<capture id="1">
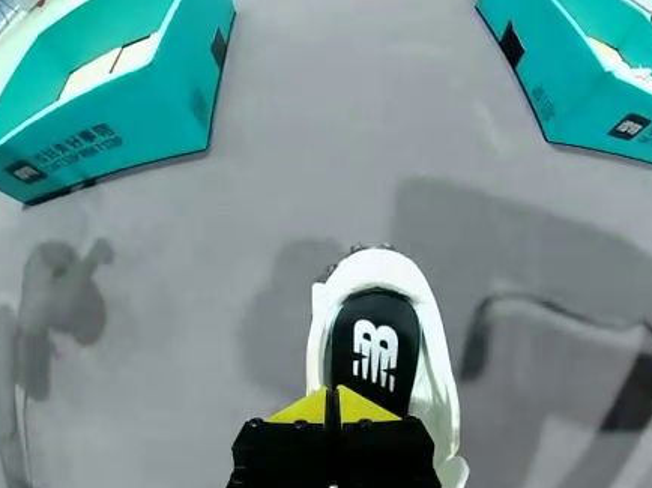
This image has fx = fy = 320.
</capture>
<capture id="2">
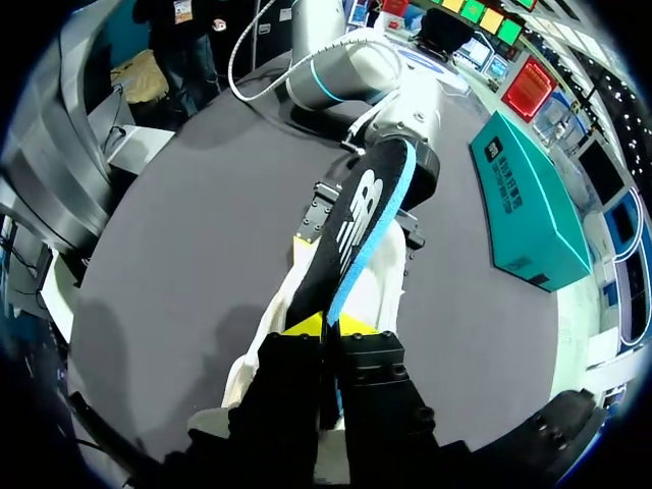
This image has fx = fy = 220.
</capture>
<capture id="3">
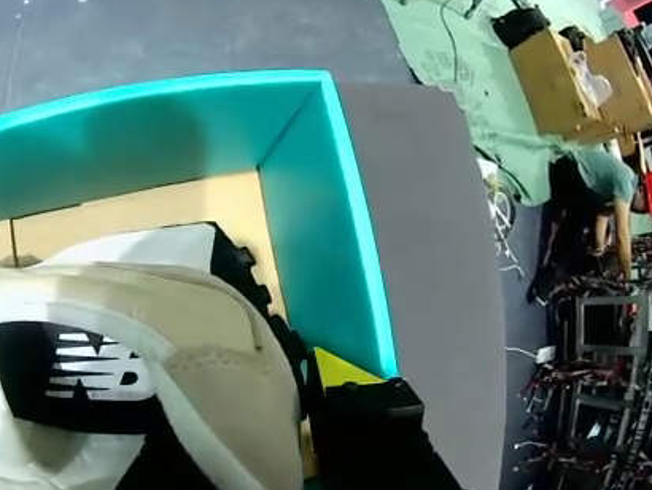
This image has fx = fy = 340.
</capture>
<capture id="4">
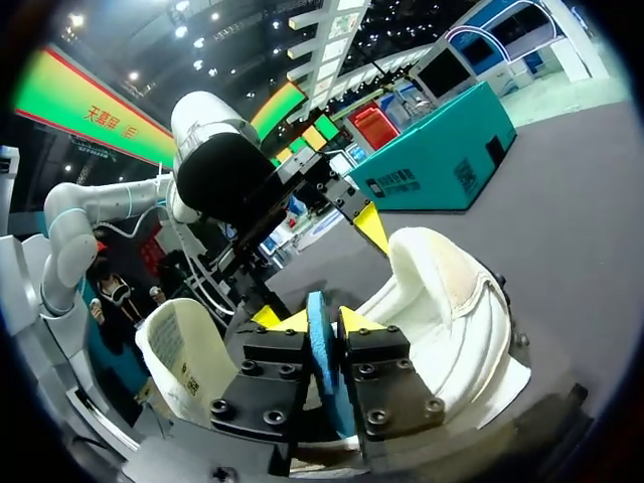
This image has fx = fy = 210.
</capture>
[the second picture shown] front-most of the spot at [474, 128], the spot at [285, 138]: the spot at [285, 138]
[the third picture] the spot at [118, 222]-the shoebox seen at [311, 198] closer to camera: the shoebox seen at [311, 198]
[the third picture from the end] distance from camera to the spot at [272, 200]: 26.8 cm
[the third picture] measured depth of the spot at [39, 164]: 12.3 cm
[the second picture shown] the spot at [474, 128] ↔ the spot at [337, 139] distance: 55.6 cm
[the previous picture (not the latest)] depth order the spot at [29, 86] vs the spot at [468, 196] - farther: the spot at [29, 86]
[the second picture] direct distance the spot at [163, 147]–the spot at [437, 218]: 48.2 cm
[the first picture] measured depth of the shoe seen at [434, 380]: 17.1 cm
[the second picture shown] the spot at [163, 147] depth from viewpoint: 27.0 cm
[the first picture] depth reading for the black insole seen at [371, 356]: 19.1 cm
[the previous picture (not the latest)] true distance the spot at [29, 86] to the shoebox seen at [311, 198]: 126.6 cm
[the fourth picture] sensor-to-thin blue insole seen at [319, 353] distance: 8.2 cm
